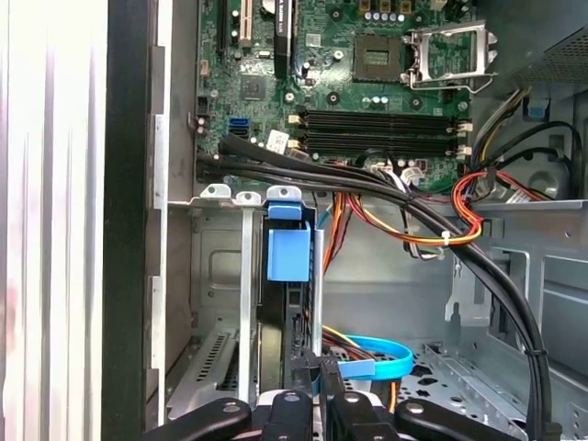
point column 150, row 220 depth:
0.169 m
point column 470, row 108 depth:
0.336 m
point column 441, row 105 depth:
0.328 m
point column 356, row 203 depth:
0.267 m
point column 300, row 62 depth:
0.321 m
